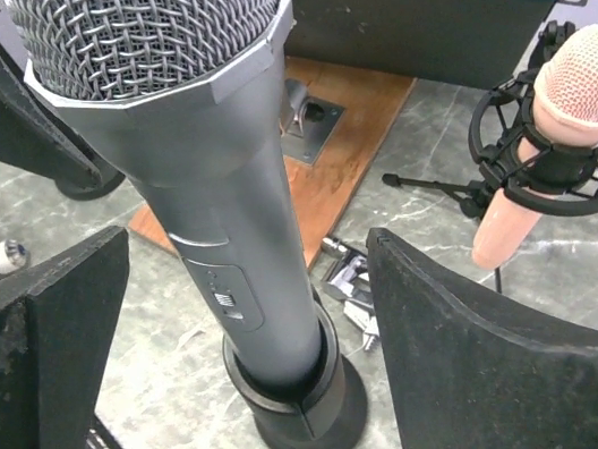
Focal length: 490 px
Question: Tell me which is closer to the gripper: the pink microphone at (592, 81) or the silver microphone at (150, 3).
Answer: The silver microphone.

